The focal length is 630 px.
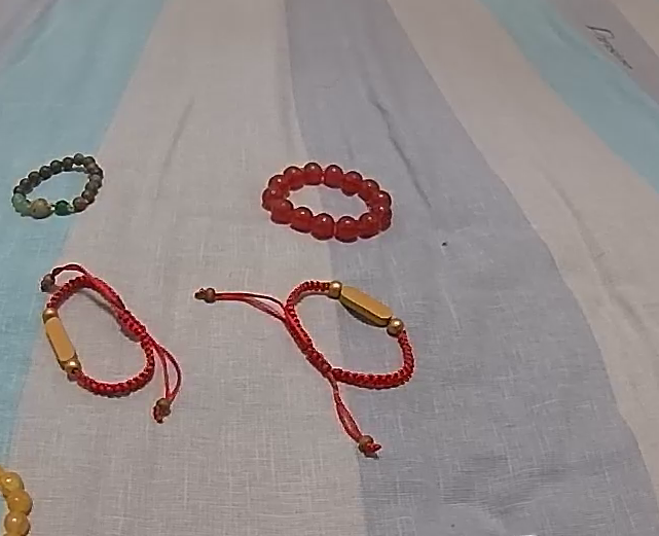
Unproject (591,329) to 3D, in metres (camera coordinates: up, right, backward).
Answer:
(-0.031, 0.153, -0.347)

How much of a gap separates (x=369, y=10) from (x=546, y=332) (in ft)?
1.833

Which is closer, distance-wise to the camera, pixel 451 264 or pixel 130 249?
pixel 130 249

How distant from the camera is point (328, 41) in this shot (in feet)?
2.151

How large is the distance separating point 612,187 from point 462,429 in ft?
0.989

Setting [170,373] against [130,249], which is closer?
[170,373]

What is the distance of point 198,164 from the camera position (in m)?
0.421

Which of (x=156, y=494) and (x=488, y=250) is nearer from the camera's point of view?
(x=156, y=494)

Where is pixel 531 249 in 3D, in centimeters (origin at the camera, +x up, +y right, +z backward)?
(1.5, 13.0, -39.6)

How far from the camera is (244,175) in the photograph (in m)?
0.415

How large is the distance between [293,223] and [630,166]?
0.338m

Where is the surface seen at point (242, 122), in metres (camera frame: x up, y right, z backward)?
(0.112, -0.064, -0.476)

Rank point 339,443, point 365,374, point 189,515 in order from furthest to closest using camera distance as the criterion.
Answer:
point 365,374
point 339,443
point 189,515

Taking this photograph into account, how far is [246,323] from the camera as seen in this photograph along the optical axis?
309 millimetres

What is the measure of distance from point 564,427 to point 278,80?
0.390 metres

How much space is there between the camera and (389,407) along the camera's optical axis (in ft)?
0.933

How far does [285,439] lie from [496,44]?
0.636 meters

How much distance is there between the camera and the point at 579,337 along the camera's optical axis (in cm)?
33.9

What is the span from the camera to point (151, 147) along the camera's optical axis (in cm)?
43.4

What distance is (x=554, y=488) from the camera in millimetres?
264

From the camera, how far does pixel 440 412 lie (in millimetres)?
287

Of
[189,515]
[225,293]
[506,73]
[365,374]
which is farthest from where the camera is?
[506,73]

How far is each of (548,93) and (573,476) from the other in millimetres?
481
